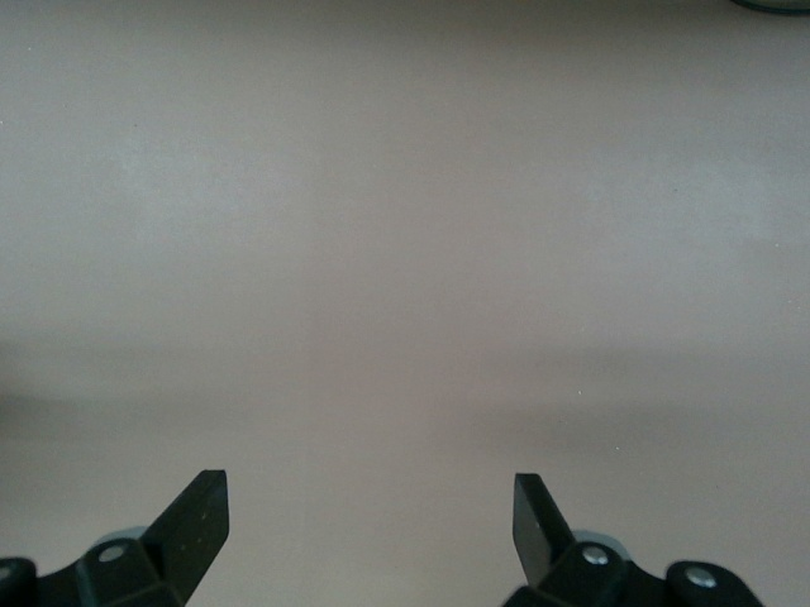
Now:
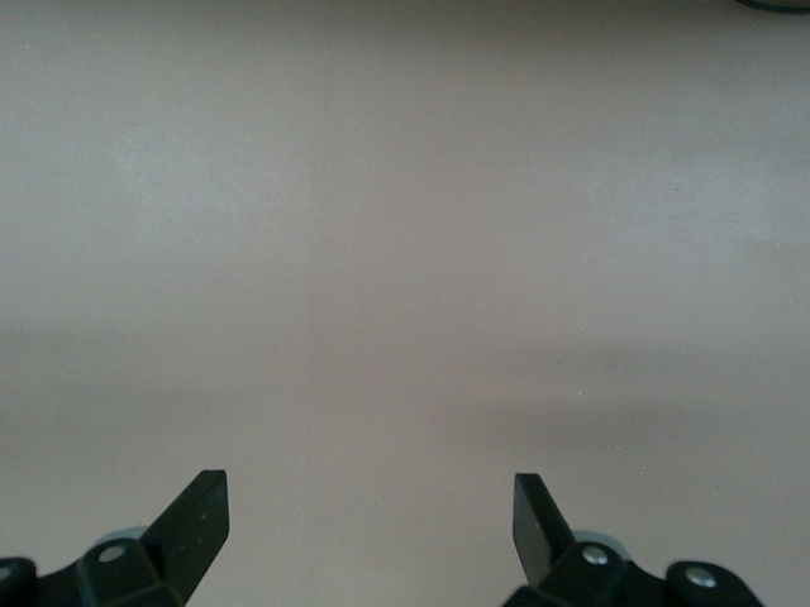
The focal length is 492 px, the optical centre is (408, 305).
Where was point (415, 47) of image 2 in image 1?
[416, 49]
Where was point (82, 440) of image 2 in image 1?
[83, 441]
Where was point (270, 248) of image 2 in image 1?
[270, 249]
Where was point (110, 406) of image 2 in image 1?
[111, 407]
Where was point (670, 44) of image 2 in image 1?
[668, 46]
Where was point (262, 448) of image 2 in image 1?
[263, 448]
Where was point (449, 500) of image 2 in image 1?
[450, 500]
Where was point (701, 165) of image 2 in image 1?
[700, 166]
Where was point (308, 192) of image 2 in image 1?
[308, 193]
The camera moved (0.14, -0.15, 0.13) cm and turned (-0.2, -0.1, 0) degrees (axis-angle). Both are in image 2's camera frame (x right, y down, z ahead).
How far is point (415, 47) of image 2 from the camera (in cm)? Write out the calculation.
Match in image 1: (416, 49)
Lens distortion: small
Without the rotation = (416, 49) rotated by (0.2, 0.1, 0) degrees = (417, 47)
Parallax in x = 417 - 415 = 2 px, too small to triangulate
Depth ≈ 49.6 cm
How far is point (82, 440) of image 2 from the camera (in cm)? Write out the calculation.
Match in image 1: (83, 441)
Lens distortion: small
Without the rotation = (83, 441) rotated by (0.2, 0.1, 0) degrees = (85, 439)
Parallax in x = 85 - 82 = 3 px, too small to triangulate
Depth ≈ 53.8 cm
